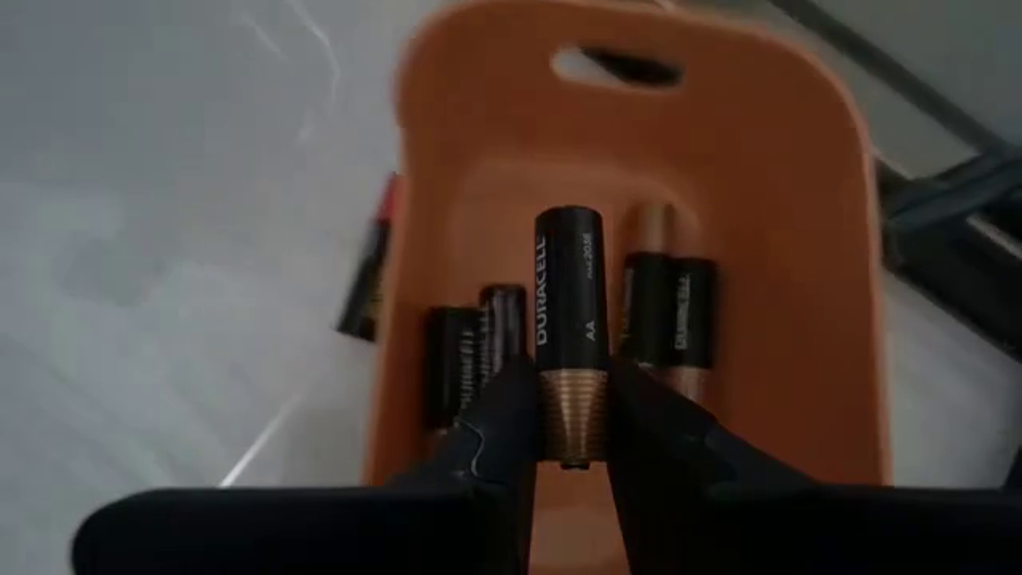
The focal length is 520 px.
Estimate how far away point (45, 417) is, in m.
0.140
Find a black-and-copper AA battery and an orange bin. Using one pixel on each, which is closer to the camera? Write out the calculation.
Black-and-copper AA battery: pixel (569, 226), depth ≈ 10.0 cm
Orange bin: pixel (673, 157), depth ≈ 15.8 cm
Compare the depths: 10.0 < 15.8
Closer: black-and-copper AA battery
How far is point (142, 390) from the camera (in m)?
0.144
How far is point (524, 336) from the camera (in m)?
0.145
